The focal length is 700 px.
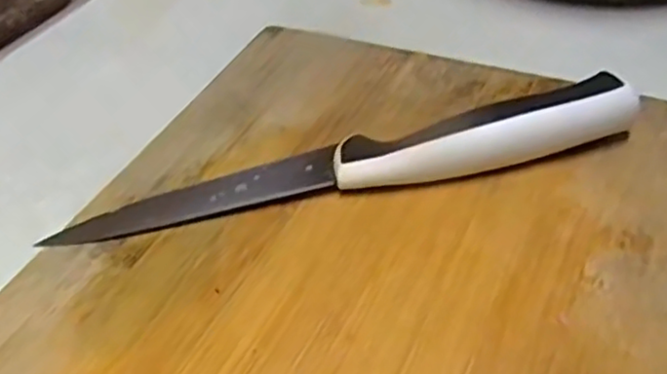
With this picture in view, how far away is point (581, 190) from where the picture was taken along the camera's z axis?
0.255 m

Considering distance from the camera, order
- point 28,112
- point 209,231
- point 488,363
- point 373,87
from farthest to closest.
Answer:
1. point 28,112
2. point 373,87
3. point 209,231
4. point 488,363

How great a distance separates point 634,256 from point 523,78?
10.2 cm

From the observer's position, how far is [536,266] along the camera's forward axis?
232 mm

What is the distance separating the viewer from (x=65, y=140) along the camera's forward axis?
0.331 m

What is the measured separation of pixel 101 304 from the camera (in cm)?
23.8

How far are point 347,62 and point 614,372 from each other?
7.09 inches

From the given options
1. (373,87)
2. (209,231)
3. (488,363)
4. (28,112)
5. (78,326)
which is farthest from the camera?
(28,112)

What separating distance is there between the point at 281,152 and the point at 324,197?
0.036 metres

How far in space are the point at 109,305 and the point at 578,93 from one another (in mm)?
184

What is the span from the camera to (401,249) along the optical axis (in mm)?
240

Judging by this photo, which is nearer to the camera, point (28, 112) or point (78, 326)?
point (78, 326)

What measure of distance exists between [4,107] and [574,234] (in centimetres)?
27.8

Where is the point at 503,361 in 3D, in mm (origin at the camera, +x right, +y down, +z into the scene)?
(51, 52, 209)

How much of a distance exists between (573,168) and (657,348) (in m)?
0.078

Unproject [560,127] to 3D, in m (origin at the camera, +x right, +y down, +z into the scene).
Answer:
(0.082, -0.022, 0.253)

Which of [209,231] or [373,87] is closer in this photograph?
[209,231]

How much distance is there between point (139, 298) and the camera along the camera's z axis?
238 millimetres

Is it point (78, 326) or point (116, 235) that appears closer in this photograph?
point (78, 326)

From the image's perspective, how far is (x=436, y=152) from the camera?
0.834 ft

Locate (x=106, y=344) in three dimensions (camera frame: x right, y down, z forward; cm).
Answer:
(-7.3, 5.1, 22.6)

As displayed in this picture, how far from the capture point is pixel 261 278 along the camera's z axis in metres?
0.237

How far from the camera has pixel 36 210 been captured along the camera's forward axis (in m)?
0.300
